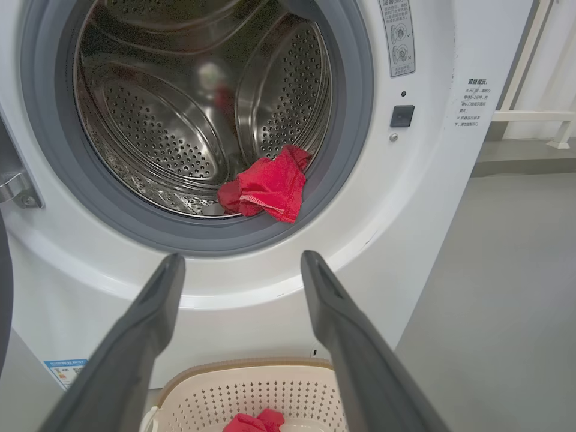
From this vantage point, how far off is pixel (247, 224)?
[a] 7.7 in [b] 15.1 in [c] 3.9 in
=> b
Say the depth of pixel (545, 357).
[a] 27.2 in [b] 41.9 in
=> a
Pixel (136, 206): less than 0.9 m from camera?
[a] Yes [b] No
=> a
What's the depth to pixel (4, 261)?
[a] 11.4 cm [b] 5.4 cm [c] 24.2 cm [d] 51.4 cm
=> c
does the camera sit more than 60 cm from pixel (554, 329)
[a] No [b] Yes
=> b
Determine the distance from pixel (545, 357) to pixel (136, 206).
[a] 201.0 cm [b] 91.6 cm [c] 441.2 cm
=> b
